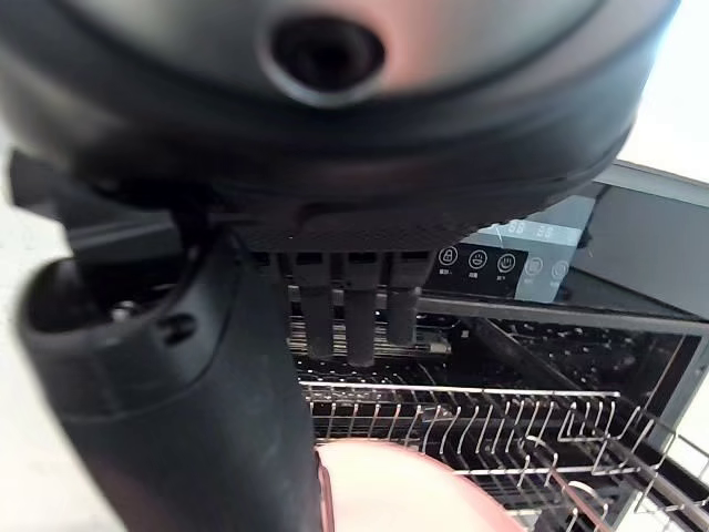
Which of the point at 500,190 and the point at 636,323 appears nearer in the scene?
the point at 500,190

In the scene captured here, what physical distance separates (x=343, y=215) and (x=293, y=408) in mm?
45

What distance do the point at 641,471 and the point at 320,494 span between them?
52.7 centimetres

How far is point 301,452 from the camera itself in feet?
0.258

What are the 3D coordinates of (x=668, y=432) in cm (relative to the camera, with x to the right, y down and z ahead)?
(38.8, 19.1, 40.2)

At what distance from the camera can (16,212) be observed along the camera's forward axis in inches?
8.75

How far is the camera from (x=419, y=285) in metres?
0.135

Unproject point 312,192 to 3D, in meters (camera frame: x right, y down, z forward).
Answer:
(-0.007, -0.015, 0.059)

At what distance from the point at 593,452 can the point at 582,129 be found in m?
0.523

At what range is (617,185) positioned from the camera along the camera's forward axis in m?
0.246

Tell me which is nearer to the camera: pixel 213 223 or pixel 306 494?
pixel 213 223

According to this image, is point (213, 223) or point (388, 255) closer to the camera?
point (213, 223)

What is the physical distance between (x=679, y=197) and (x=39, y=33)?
36.7cm

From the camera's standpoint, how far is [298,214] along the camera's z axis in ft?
0.210

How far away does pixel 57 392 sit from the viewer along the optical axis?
1.87 inches

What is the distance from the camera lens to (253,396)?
0.208ft

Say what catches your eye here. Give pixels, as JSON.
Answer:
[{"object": "pink dish", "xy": [403, 488]}]

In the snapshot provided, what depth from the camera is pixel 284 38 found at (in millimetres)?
41
